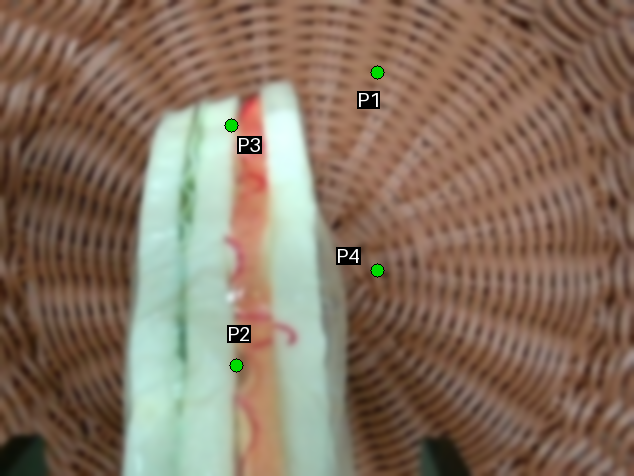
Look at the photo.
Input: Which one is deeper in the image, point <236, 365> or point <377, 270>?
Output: point <377, 270>
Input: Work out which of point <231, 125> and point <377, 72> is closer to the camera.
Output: Looks like point <231, 125>.
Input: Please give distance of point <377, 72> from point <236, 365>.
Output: Just about 11.9 cm.
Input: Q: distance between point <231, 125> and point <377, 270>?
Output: Estimated: 8.0 cm.
